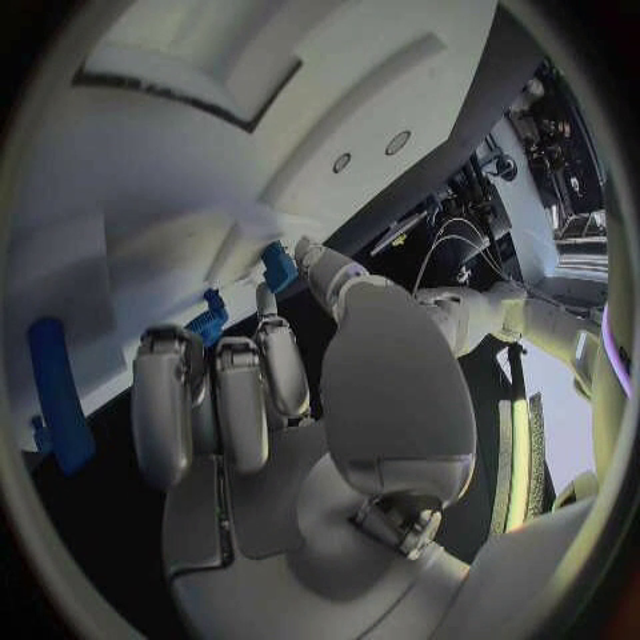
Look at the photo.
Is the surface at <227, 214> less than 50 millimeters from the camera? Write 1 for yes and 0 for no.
0

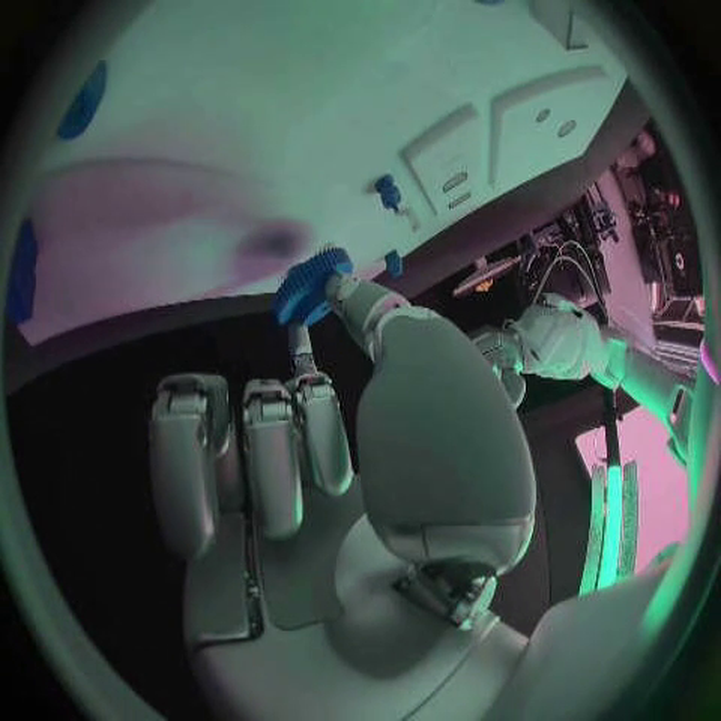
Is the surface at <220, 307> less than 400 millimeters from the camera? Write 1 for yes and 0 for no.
1

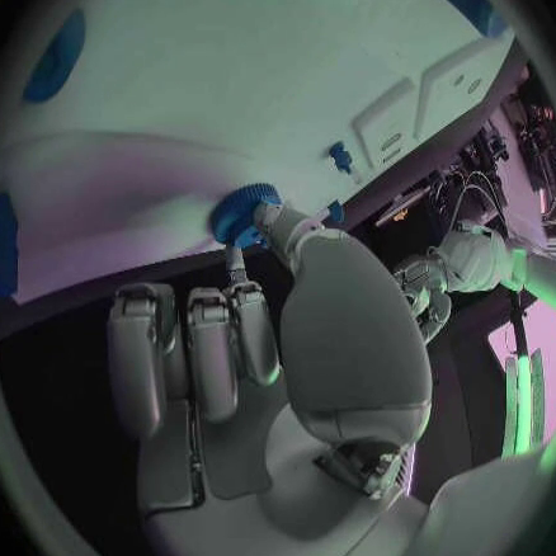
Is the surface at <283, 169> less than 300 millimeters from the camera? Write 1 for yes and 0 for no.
1

